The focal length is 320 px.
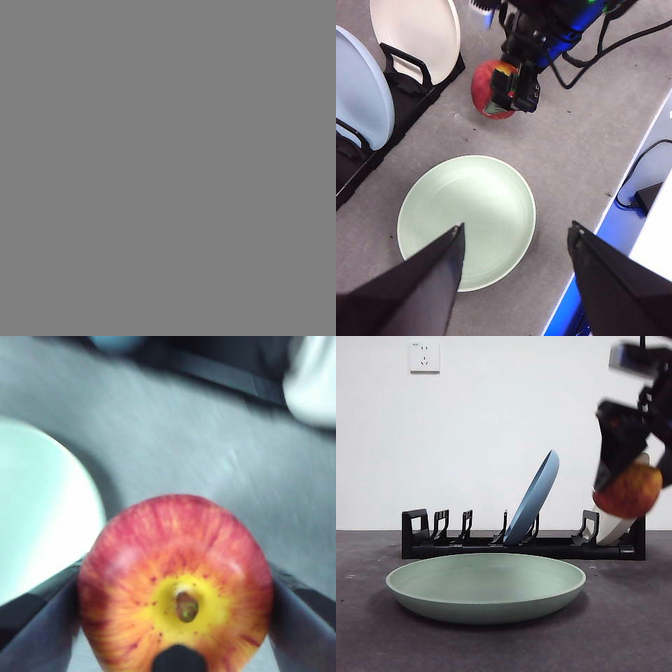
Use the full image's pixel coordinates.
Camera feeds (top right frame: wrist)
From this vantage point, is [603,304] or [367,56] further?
[367,56]

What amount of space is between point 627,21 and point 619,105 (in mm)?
200

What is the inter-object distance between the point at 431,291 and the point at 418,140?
0.486 meters

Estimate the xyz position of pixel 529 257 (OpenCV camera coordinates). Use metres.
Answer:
(0.036, 0.125, 0.442)

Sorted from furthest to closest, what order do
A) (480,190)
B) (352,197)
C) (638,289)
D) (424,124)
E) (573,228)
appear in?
(424,124), (352,197), (480,190), (573,228), (638,289)

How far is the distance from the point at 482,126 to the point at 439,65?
130 mm

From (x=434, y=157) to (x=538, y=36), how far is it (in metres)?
0.269

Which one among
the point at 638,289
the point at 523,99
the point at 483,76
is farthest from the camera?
the point at 483,76

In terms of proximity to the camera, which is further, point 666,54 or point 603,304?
point 666,54

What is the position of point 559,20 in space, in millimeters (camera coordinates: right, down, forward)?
(58, -154, 332)

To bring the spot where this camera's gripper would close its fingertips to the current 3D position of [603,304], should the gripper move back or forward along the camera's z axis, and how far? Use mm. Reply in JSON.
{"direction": "back", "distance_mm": 39}

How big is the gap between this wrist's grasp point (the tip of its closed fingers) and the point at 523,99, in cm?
29.0

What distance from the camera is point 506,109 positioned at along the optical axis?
0.452 m

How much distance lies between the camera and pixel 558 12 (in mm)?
322

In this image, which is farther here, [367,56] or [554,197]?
[554,197]

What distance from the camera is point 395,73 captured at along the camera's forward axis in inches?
23.27

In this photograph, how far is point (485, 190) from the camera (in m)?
0.492

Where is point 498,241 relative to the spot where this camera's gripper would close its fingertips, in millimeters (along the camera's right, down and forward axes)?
(-13, 78, 321)

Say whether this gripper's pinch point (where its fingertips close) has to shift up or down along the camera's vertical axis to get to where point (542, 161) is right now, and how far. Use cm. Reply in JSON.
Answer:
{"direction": "up", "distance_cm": 3.7}

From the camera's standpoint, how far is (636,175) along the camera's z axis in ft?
3.830

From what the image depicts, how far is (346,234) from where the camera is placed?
502mm

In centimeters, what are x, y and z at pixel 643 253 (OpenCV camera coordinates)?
(18.6, 11.4, 41.7)

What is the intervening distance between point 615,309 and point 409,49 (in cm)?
58.5

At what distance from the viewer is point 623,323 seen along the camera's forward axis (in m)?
0.082

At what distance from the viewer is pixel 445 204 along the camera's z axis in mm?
493

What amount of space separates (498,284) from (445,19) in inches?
16.31

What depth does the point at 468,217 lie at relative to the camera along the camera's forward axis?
47.9cm
